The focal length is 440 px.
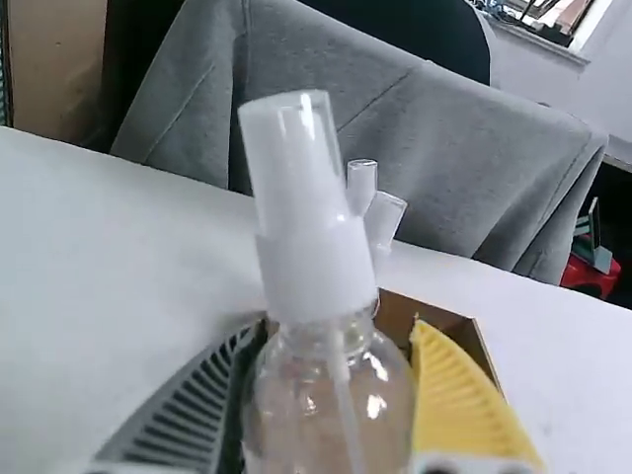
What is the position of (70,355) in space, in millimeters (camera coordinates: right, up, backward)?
(-141, -67, -255)

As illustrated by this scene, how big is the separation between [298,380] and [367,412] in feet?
0.068

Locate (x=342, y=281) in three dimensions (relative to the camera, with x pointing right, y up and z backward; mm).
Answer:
(7, -12, -122)

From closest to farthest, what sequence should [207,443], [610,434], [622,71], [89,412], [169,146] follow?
[207,443] < [89,412] < [610,434] < [169,146] < [622,71]

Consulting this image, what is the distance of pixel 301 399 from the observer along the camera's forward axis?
0.408 ft

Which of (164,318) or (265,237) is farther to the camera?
(164,318)

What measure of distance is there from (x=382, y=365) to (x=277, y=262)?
0.143ft

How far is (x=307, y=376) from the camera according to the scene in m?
0.124

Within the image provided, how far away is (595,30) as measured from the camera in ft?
6.881

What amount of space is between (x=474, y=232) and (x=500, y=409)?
446 mm

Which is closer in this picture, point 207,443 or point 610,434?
point 207,443

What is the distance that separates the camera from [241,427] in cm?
12.9

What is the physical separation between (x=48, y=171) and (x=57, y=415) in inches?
9.41

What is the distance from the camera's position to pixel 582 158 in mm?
492

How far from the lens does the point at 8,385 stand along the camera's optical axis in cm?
23.1

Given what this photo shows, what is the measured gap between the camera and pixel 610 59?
2.127m

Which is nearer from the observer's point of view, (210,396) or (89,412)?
(210,396)

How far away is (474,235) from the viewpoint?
535mm

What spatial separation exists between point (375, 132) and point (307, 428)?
1.277 ft

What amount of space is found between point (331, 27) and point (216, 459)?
0.412 meters

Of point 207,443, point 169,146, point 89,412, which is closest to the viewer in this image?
point 207,443

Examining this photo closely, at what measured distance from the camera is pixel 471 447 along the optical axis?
10.2 centimetres

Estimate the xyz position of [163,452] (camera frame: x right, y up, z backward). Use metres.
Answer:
(-0.036, -0.050, -0.105)
